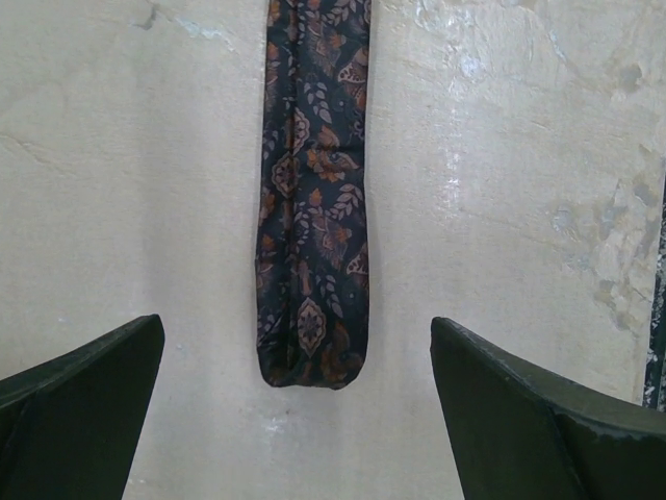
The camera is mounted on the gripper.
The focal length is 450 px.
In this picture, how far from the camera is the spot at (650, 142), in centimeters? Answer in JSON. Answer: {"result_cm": 22.6}
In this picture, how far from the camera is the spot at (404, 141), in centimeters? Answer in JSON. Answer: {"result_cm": 21.6}
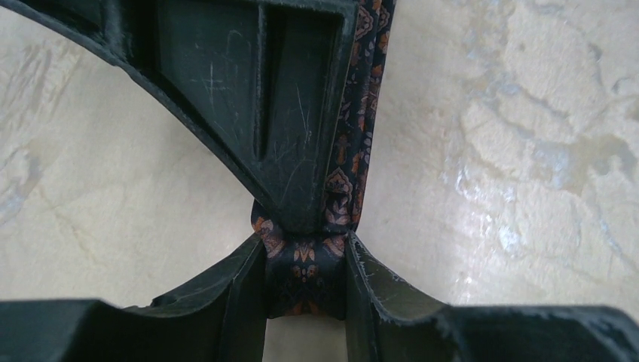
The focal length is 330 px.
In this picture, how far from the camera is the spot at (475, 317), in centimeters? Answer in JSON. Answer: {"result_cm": 3.3}
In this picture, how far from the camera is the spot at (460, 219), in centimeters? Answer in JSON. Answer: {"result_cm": 15.5}
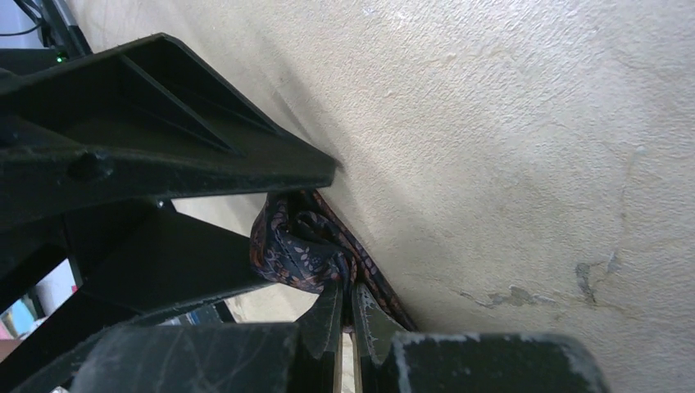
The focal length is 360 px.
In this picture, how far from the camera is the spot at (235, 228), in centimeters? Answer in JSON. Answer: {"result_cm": 23.8}
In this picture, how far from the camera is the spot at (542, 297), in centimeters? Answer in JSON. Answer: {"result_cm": 10.3}
